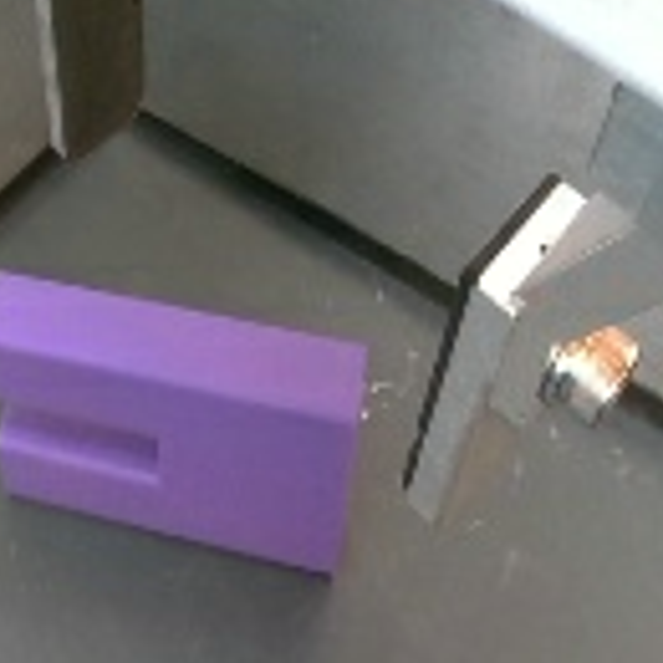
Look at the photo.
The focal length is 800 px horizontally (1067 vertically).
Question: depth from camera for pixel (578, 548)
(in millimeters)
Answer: About 242 mm.

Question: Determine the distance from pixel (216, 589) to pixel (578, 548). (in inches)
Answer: ~4.1 in

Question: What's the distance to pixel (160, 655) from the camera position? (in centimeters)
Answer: 20.6 cm.

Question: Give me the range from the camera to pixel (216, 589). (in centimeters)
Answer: It's roughly 22.0 cm from the lens.

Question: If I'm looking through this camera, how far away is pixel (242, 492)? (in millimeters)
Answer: Maybe 208 mm.

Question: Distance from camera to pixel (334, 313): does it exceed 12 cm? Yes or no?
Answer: yes

